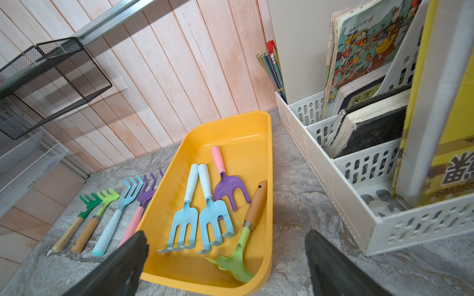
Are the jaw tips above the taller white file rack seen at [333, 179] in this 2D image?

No.

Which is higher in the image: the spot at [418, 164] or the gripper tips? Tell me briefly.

In the image, the spot at [418, 164] appears higher than the gripper tips.

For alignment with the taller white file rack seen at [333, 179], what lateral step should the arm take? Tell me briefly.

Just about 14.9 centimetres to the right.

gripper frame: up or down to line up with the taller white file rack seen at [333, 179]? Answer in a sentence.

You'd move down.

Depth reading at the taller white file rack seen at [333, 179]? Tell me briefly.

Maybe 23.6 centimetres.

